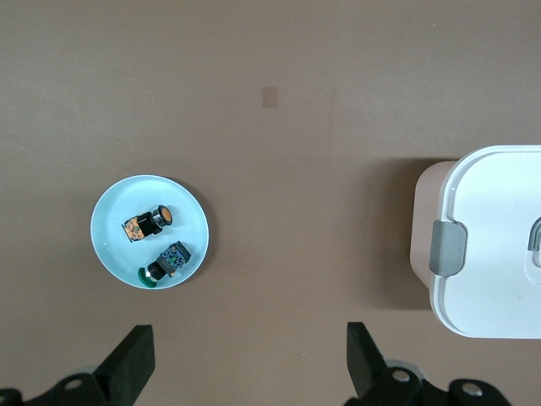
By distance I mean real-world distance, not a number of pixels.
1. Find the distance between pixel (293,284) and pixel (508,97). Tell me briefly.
About 44.5cm apart.
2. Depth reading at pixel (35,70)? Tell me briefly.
That's 48.9cm.
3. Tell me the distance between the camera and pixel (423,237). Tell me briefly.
45.0cm, roughly.
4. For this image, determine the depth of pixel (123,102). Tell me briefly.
The camera is 49.8cm from pixel (123,102).
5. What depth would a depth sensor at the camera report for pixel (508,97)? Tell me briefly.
Depth: 49.9cm.
